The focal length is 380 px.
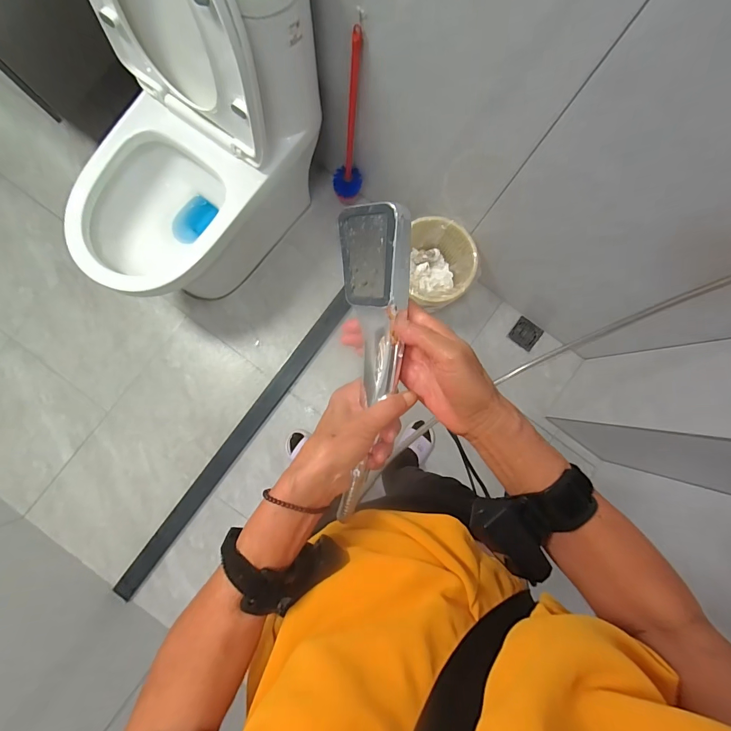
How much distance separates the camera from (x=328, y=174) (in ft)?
4.180

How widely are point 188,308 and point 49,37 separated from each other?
2.563 ft

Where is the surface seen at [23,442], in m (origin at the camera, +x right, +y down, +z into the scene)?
(-1.108, 0.249, 1.231)

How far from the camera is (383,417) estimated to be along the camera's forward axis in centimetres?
31.5

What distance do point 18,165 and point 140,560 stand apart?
4.633 feet

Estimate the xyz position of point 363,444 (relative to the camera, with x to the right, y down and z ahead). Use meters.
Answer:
(-0.002, 0.064, 0.309)

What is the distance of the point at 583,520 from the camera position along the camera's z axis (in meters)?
0.284

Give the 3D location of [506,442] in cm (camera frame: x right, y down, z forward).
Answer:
(11.1, 6.1, 29.8)

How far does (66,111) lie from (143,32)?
2.150 ft

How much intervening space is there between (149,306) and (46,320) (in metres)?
0.365

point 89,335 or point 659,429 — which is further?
point 89,335

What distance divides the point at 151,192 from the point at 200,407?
2.142ft

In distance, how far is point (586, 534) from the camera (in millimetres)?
290

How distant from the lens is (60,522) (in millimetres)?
1214

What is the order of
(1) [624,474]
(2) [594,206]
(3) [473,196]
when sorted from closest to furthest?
(2) [594,206] → (1) [624,474] → (3) [473,196]

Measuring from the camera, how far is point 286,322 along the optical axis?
4.409 feet

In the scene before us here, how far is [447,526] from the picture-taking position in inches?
13.83

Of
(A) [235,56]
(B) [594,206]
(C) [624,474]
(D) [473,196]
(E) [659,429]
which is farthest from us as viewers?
(D) [473,196]

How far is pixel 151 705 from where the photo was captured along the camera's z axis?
26.1 centimetres

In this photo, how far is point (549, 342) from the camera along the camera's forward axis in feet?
4.355

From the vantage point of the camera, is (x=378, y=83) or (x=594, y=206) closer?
(x=594, y=206)

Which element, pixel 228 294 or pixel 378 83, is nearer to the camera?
pixel 378 83

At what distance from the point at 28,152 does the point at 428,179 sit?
4.554 ft
